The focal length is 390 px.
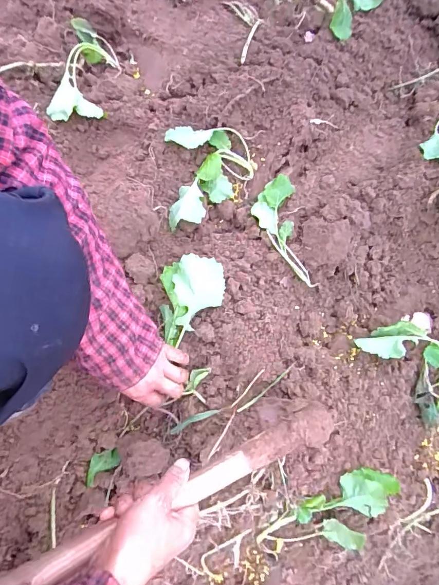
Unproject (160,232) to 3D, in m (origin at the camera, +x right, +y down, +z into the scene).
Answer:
(-0.084, -0.086, 0.551)

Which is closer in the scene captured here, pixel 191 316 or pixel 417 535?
pixel 191 316

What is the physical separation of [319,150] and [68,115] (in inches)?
14.99

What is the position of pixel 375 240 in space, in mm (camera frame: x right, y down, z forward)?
(234, -78, 583)

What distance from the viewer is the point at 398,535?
0.571 m

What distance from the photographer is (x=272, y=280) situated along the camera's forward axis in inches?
21.81

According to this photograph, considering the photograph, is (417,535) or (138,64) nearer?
(417,535)

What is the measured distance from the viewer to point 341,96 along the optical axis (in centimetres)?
62.4

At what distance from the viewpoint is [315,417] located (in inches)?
17.06

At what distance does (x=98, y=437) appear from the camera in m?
0.509

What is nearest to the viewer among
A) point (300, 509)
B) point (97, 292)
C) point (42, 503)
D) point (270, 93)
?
point (97, 292)

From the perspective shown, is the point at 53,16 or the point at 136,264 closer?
the point at 136,264

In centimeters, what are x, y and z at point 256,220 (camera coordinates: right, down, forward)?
(5.4, -10.6, 56.7)

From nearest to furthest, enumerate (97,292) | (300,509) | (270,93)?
1. (97,292)
2. (300,509)
3. (270,93)

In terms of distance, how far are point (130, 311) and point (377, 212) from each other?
1.249 feet

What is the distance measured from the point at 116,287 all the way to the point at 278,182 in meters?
0.309

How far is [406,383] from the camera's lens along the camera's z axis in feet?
1.861

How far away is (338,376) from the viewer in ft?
1.836

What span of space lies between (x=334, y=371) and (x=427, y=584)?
0.403 meters

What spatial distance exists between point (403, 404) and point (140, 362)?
39.8cm

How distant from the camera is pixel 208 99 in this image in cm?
59.5

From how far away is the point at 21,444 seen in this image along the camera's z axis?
1.479 ft

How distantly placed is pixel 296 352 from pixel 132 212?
293mm
